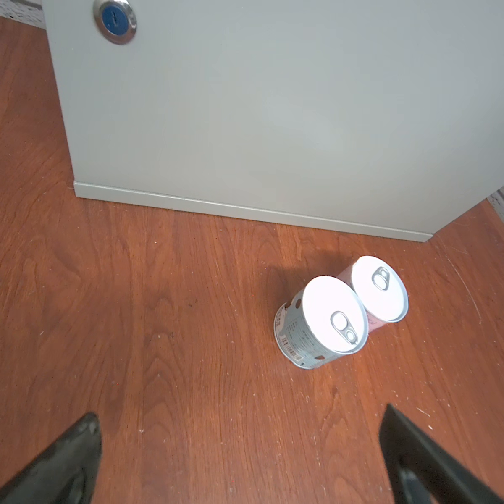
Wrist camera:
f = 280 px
Aligning the claw with the round lock at (116, 19) in the gripper frame takes 7.9 cm left and 13.7 cm up.
The TCP must translate sideways to align with the can at (320, 324), by 7.6 cm right.
The gripper's remaining advance to be level with the round lock at (116, 19) is 17.0 cm.
